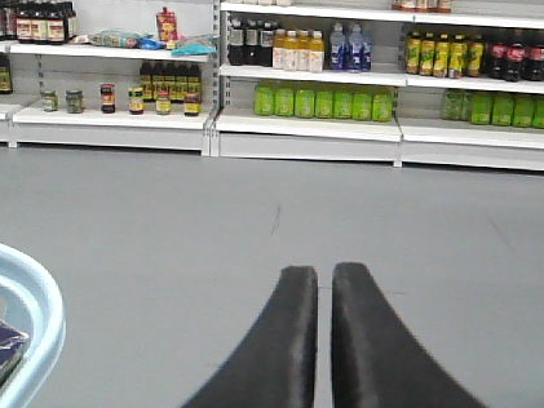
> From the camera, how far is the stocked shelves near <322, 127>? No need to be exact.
As far as I can tell, the stocked shelves near <322, 127> are 10 feet from the camera.
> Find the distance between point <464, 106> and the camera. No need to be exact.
Point <464, 106> has a depth from the camera of 10 feet.
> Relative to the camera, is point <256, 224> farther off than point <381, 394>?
Yes
